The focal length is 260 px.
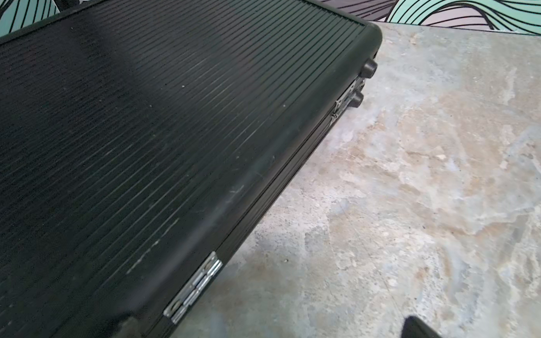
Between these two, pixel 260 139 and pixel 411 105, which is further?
pixel 411 105

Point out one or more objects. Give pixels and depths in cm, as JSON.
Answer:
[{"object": "closed black case", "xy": [101, 141], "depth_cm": 14.6}]

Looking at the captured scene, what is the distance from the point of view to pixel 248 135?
0.15m

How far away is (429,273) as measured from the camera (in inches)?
6.85

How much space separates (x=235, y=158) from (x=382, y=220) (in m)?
0.12

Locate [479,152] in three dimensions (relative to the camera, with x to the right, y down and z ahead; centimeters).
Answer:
(18.7, -1.4, 23.6)

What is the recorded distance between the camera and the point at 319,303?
0.523 feet

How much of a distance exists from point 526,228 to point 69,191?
0.986ft

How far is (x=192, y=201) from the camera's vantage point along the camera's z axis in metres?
0.13

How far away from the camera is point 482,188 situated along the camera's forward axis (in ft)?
0.70

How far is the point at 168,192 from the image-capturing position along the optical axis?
131 millimetres

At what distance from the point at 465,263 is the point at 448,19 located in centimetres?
36.6

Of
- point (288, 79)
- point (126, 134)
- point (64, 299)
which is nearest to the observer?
point (64, 299)

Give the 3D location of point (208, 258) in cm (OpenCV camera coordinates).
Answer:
(-3.1, 4.2, 12.9)

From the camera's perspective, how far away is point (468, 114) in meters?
0.26

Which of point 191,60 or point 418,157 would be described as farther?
point 418,157

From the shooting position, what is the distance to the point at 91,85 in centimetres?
17.1

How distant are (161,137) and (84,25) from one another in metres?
0.14
